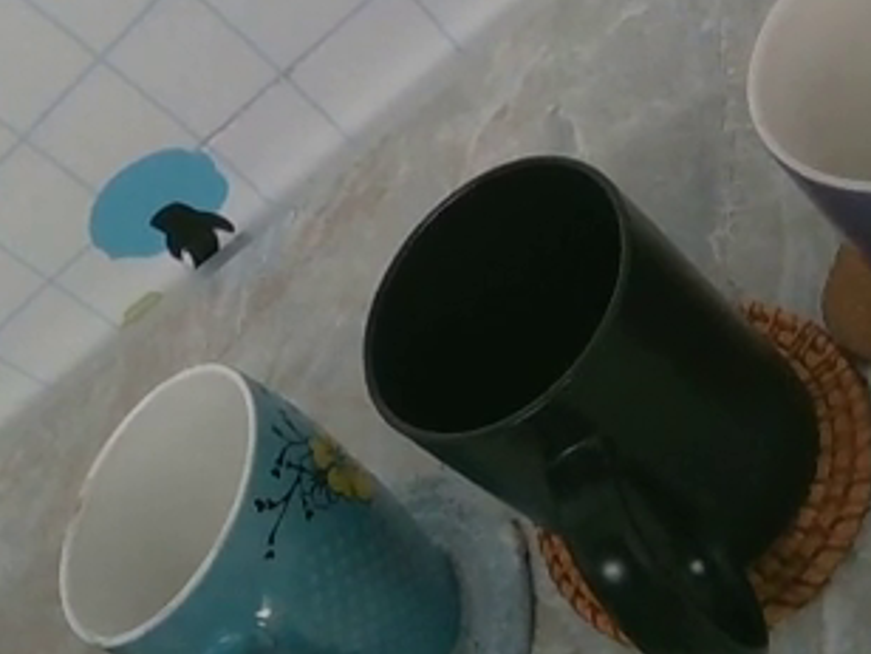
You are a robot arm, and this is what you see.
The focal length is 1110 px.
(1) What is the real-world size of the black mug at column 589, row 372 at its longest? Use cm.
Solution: approx. 12.2 cm
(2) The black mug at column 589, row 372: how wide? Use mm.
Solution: approx. 71 mm
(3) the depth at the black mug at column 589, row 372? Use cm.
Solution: approx. 23.8 cm
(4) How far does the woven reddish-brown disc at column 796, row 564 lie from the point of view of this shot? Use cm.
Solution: approx. 28.1 cm
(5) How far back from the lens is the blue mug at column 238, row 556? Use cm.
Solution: approx. 27.7 cm
